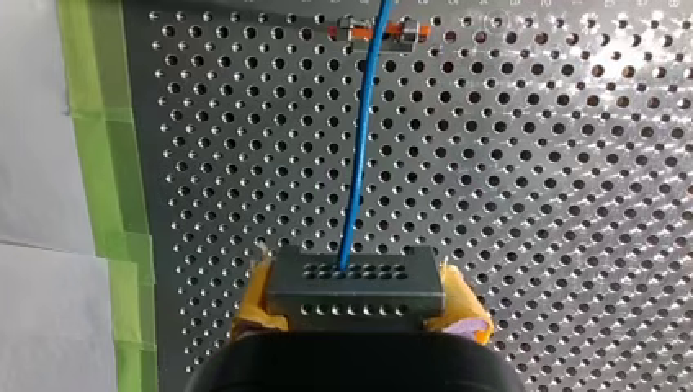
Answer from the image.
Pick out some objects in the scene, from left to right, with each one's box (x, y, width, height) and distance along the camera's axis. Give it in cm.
- white paper sheet: [0, 245, 116, 147], 46.1 cm
- white paper sheet: [0, 0, 93, 255], 41.2 cm
- green tape: [59, 0, 98, 392], 37.2 cm

